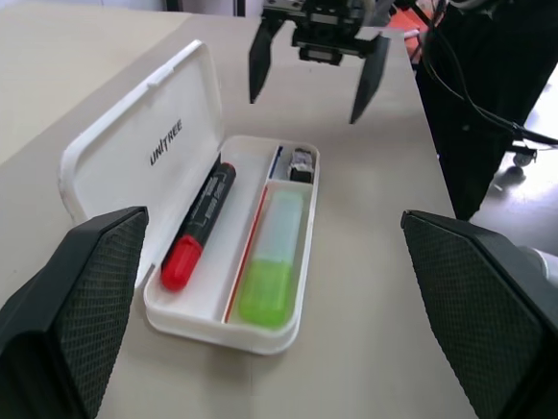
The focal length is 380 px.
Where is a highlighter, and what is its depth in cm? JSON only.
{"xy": [266, 292], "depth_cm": 20.7}
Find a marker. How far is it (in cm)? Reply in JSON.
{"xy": [205, 212], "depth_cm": 25.8}
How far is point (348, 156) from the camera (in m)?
0.357
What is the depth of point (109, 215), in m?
0.091
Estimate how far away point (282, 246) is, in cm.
24.4
